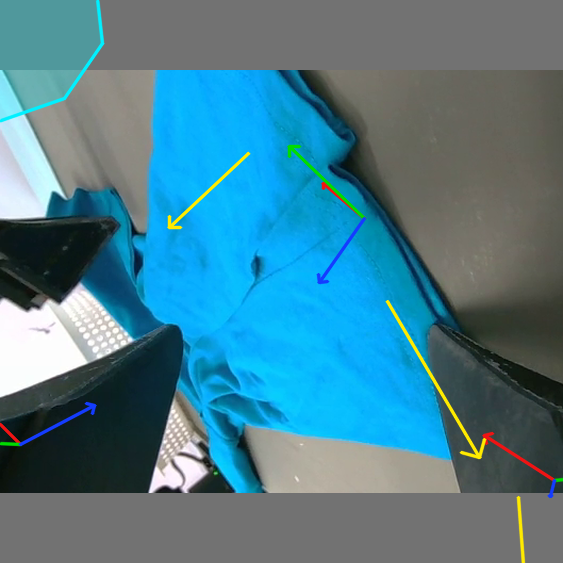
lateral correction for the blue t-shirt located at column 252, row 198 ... Left
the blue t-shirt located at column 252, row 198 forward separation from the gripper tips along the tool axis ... 72 millimeters
